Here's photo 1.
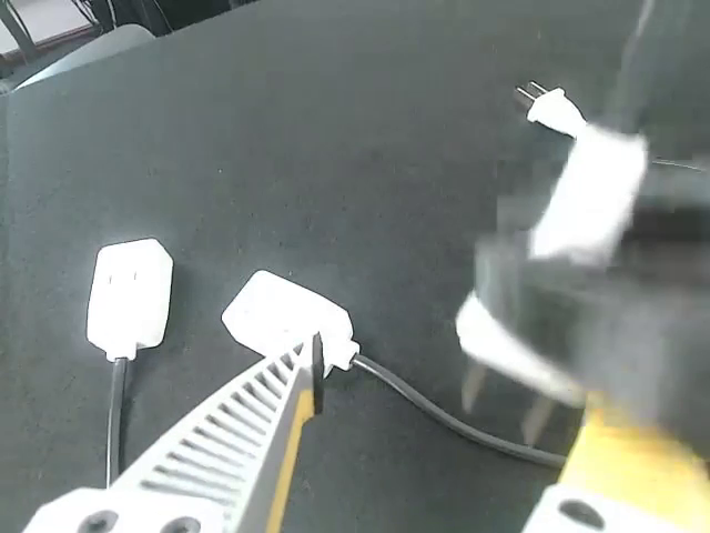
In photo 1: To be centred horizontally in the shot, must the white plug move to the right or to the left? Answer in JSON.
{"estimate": "right"}
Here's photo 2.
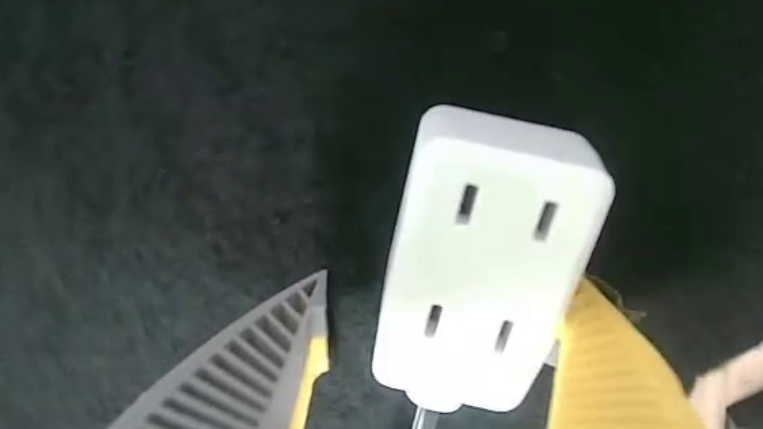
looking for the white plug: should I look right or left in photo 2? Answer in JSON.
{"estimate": "right"}
